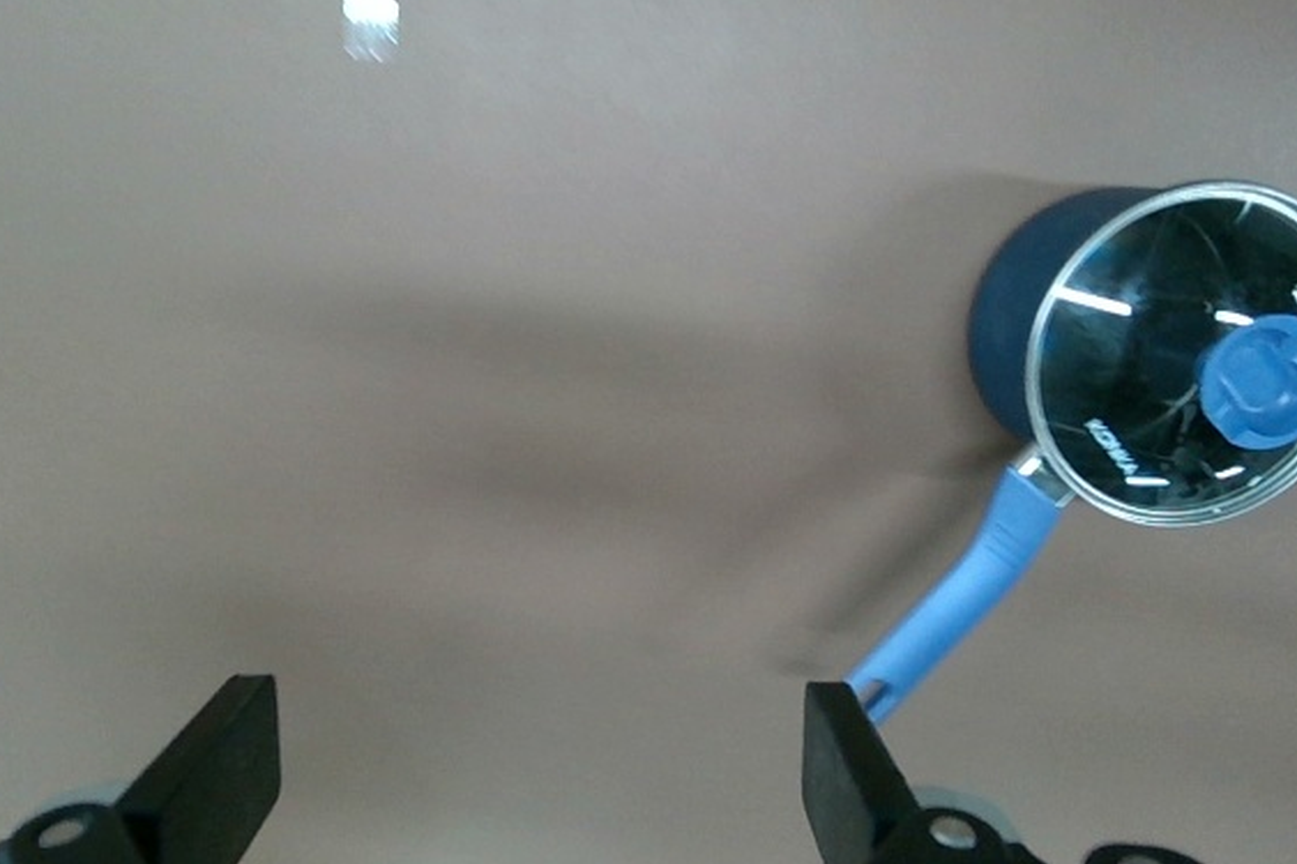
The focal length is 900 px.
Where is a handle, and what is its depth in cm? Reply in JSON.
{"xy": [1021, 517], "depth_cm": 45.6}
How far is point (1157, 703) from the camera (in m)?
0.57
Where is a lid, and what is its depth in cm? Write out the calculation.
Pixel: (1180, 339)
Edge pixels: (1179, 190), (1179, 524)
Span in pixels = 524 - 190 = 334 px
Real span ≈ 16.6 cm
Depth = focal length · real span / span in pixels = 900 · 16.6 / 334 = 44.7 cm
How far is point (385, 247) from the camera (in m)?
0.49
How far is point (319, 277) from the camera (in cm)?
49.4
